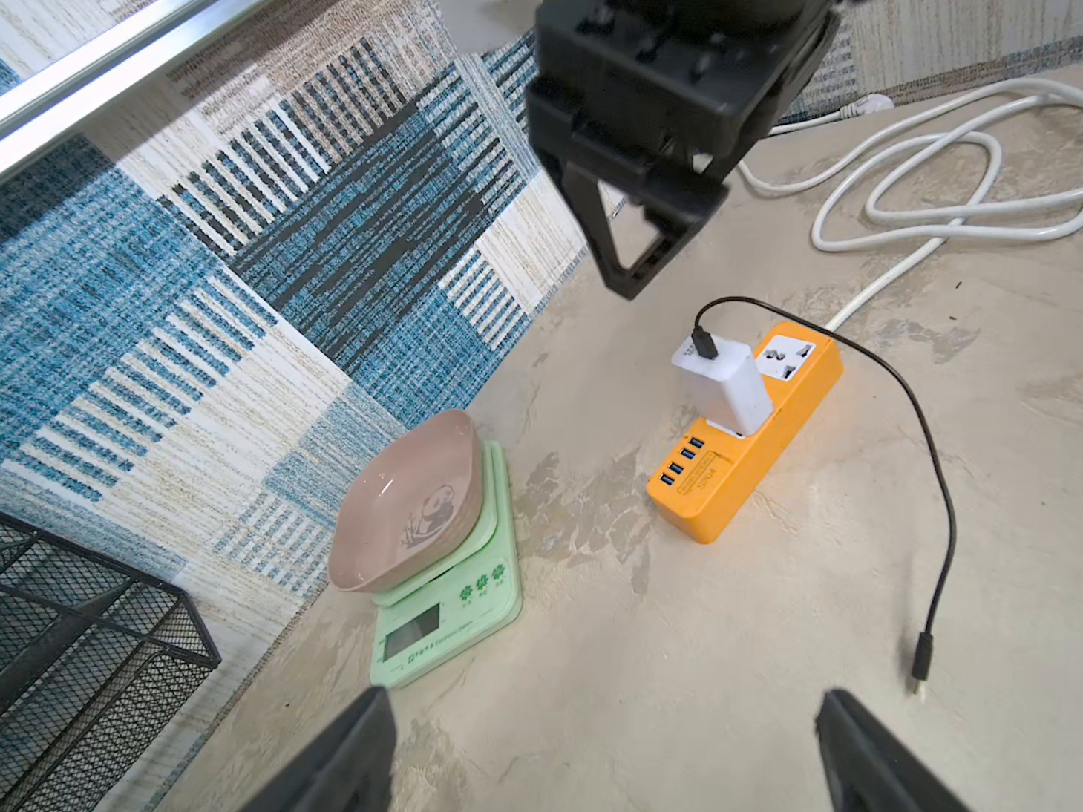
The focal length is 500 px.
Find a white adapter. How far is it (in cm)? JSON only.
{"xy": [727, 391], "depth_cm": 29.8}
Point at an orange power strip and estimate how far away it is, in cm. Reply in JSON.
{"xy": [717, 465], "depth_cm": 31.6}
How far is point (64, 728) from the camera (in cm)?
42.0
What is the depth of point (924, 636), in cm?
23.1
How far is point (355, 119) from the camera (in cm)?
50.1
